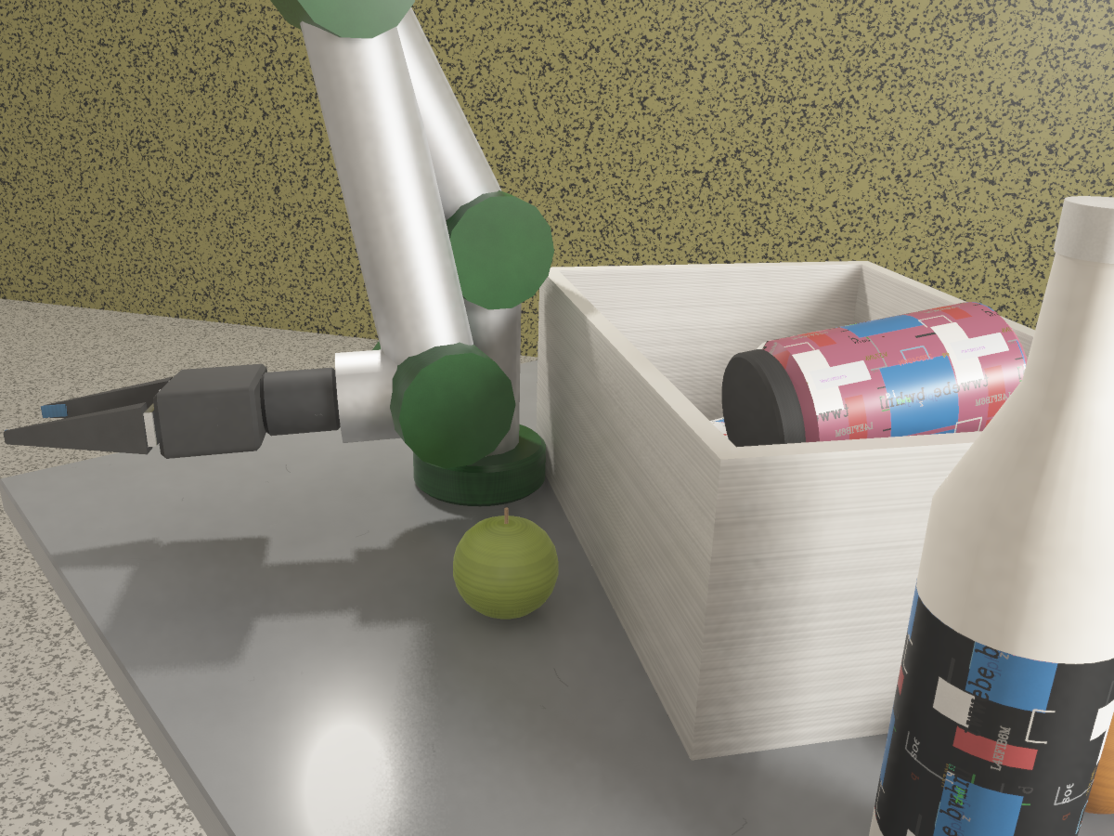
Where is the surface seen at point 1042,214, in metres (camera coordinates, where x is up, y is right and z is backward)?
(0.598, 1.425, -2.836)

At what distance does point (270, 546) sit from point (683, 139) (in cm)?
259.0

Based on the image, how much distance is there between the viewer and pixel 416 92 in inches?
25.67

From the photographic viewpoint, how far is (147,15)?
3.341 meters

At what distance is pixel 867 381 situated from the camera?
1.678ft

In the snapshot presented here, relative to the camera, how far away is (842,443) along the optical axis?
0.462 metres

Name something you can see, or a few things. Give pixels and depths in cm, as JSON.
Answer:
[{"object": "jar", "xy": [875, 379], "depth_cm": 51.2}]

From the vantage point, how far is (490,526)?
23.83 inches

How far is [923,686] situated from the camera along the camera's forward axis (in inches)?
14.54

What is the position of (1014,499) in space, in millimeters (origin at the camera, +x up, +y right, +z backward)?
(-28, 156, -330)

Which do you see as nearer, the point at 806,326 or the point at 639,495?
the point at 639,495

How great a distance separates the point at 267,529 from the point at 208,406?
0.133 meters

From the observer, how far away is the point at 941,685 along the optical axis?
1.181 feet

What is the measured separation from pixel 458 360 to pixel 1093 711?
42.3cm

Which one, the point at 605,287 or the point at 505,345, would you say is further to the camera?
the point at 605,287

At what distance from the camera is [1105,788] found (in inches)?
17.61

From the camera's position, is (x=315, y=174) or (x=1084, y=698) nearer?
(x=1084, y=698)

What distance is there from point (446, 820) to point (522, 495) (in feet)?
1.124
